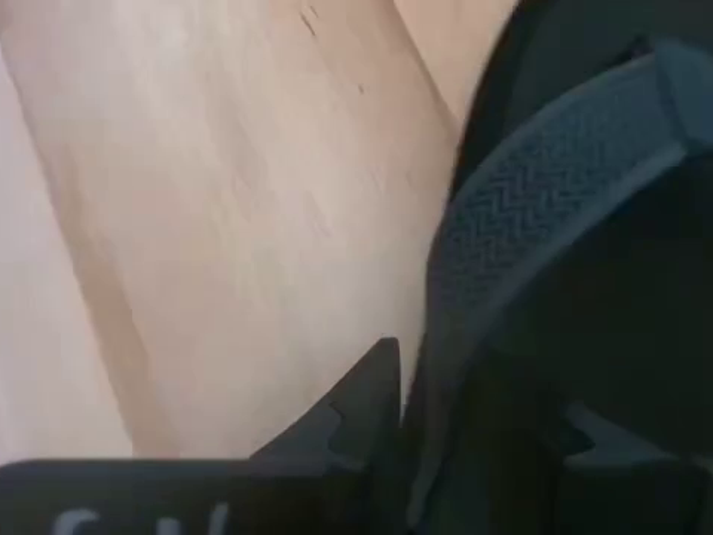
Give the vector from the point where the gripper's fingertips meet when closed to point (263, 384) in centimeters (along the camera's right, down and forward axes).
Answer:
(-4.7, 1.7, 4.4)

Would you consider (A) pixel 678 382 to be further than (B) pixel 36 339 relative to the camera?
No

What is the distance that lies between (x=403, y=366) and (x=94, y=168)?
12.6 centimetres

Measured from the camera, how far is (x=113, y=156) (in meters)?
0.173

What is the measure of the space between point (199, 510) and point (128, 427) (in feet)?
0.444

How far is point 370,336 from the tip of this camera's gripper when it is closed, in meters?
0.044

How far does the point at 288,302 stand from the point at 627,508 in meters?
0.120

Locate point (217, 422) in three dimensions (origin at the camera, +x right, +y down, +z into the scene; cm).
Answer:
(-4.2, 4.8, 15.1)

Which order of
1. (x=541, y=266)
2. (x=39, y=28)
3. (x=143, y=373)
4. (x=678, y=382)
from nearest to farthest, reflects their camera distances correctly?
(x=541, y=266) → (x=678, y=382) → (x=143, y=373) → (x=39, y=28)

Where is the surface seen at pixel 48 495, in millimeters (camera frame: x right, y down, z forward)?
(-23, 17, 37)

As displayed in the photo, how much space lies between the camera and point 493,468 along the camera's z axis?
84 millimetres

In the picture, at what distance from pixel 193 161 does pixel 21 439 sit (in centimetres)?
10.4

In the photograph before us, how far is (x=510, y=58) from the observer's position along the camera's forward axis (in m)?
0.158

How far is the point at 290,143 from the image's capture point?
165 millimetres

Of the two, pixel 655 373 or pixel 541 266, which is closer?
pixel 541 266

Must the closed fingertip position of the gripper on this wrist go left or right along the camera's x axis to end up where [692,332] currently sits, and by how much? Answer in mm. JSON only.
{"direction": "right", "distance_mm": 82}

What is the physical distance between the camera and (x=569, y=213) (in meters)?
0.085

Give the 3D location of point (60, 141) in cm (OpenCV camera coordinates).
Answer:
(-10.4, -4.4, 17.7)

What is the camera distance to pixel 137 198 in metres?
0.169

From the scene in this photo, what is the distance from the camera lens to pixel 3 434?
0.160 m

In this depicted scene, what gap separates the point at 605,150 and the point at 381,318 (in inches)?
3.29

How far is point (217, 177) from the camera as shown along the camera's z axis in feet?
0.546

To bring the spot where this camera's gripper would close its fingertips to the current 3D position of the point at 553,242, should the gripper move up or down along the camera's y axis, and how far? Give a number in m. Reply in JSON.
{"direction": "up", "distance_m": 0.023}

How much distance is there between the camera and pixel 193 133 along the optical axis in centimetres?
17.1

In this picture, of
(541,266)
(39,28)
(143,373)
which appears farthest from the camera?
(39,28)

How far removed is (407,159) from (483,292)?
0.080 m

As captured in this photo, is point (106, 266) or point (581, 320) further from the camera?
point (106, 266)
